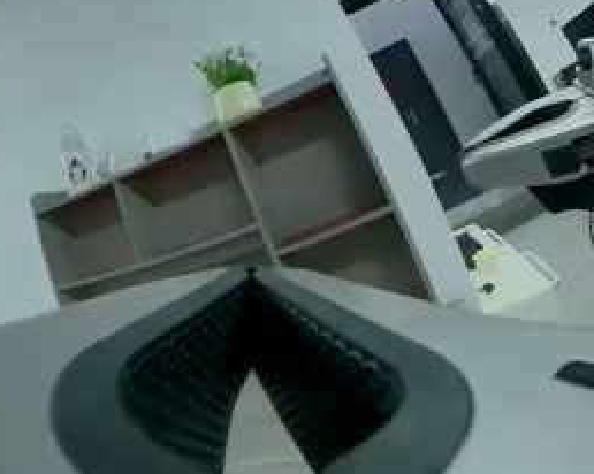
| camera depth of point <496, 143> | 9 in |
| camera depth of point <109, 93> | 35 in |
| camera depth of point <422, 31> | 141 in |
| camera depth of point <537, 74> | 116 in |
